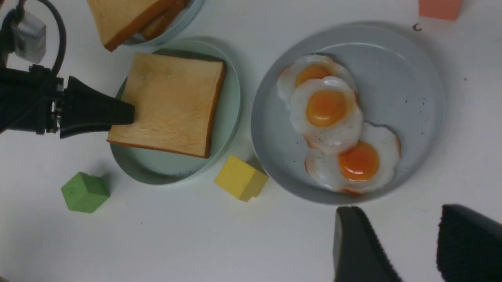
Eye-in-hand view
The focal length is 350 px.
Operator: What distance is there between the green block at (84, 192) and the yellow block at (240, 178)? Use a full sentence.
Robot: A straight line from the green block at (84, 192) to the yellow block at (240, 178) would be 20.5 cm long.
Operator: I'm about to grab the yellow block at (240, 178). How wide is it? Use a full sentence.
Robot: A grasp on the yellow block at (240, 178) requires a jaw opening of about 4.6 cm.
Operator: Which is farther from the spot the photo was taken from, the green block at (84, 192) or the yellow block at (240, 178)? Use a full sentence.
Robot: Of the green block at (84, 192) and the yellow block at (240, 178), the camera is farther from the green block.
Operator: 4.3 cm: is the green block at (84, 192) wider than that?
Robot: yes
